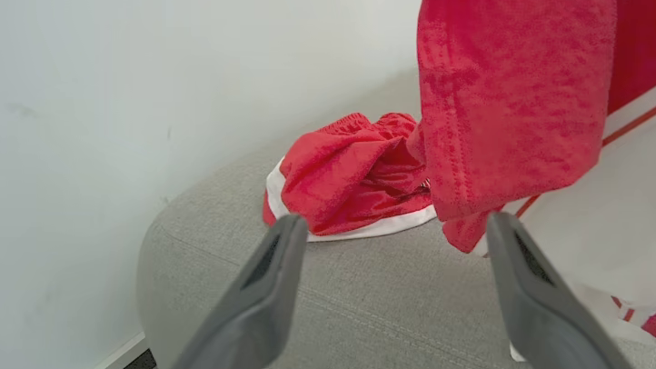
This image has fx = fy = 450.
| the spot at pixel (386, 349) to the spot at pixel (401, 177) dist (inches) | 6 |
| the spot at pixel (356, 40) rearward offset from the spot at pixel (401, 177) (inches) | 22 |
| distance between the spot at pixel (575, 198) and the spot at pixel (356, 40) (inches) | 33 |
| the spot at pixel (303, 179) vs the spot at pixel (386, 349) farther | spot at pixel (303, 179) |
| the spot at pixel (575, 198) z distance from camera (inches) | 8 |
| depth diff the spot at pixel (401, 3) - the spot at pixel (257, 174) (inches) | 22 |
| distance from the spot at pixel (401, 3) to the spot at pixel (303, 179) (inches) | 33 |
